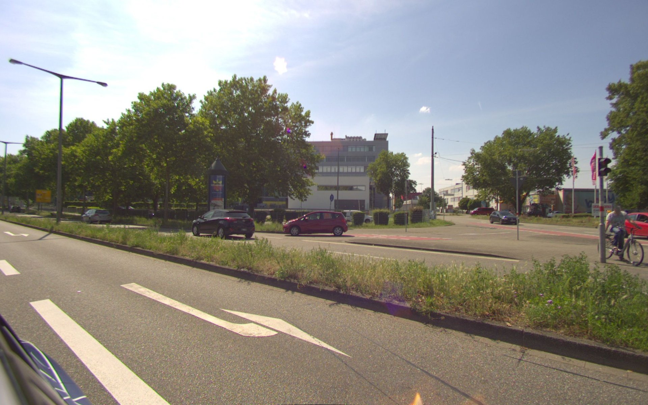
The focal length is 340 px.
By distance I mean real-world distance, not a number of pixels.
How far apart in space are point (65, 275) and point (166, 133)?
23.8m

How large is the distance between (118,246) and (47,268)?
321 cm

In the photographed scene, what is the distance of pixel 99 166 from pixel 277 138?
2060cm

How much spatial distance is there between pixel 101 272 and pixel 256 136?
92.9ft

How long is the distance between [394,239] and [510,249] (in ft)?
20.1

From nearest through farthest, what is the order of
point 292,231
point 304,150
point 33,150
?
point 292,231 → point 304,150 → point 33,150

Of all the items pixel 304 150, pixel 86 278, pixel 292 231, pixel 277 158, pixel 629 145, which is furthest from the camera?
pixel 629 145

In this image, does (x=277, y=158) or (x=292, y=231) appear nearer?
(x=292, y=231)

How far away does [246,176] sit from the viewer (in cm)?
3204

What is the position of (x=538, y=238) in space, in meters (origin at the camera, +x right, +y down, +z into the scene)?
(12.75, 2.08, 19.57)

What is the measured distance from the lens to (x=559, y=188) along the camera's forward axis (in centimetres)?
7618

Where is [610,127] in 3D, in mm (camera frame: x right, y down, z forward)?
(45332, -11098, 52334)

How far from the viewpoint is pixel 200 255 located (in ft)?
27.5

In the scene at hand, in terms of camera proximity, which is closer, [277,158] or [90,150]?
[277,158]

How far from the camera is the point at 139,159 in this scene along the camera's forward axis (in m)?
30.6

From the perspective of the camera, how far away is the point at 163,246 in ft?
32.1

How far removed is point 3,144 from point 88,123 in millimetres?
10206

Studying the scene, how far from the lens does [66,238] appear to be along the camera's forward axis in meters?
15.9

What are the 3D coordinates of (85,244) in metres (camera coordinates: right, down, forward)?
(-9.15, 1.66, 13.21)

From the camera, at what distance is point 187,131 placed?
1149 inches

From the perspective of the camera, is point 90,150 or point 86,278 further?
point 90,150

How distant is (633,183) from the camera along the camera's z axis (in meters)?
52.3

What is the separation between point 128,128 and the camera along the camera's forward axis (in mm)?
30039
